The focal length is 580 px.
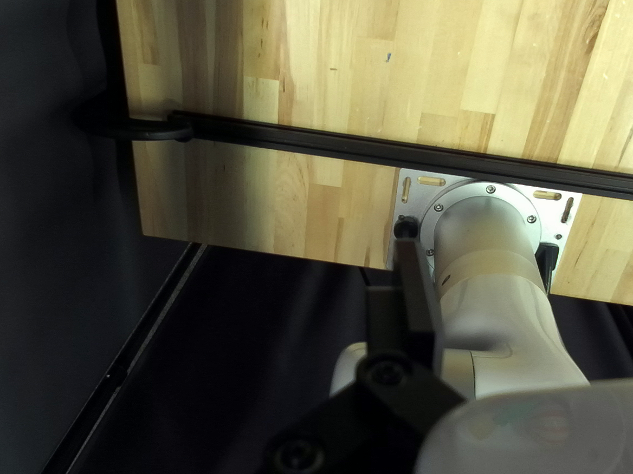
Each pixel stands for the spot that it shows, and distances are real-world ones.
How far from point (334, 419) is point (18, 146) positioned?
564mm

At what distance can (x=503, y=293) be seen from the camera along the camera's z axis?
42.1 cm

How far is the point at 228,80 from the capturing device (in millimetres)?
579

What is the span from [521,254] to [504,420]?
1.396 feet

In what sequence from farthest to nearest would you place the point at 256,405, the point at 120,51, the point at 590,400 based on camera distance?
the point at 256,405 → the point at 120,51 → the point at 590,400

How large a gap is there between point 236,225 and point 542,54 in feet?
1.193

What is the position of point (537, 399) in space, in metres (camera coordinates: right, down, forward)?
(0.030, 0.022, 0.074)

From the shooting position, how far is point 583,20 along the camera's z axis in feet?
1.633

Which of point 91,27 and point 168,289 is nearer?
point 91,27

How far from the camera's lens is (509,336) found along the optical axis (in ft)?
1.256

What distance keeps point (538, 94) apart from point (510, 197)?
0.099 meters

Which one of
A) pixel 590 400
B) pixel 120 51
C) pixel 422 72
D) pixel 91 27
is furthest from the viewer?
pixel 91 27

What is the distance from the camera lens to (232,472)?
0.714 m

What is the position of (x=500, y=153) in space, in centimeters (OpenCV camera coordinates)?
(18.5, -8.3, 57.1)

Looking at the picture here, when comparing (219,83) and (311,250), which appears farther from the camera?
(311,250)

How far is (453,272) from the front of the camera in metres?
0.475

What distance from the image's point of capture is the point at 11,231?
57.4 centimetres

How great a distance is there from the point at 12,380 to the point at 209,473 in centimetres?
25.5

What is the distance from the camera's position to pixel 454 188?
0.584m

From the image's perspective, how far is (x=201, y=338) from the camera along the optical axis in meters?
0.860

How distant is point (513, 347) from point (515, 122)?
0.266 metres

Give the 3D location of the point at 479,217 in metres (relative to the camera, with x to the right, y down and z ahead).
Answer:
(0.149, -0.017, 0.520)

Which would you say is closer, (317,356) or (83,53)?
(83,53)
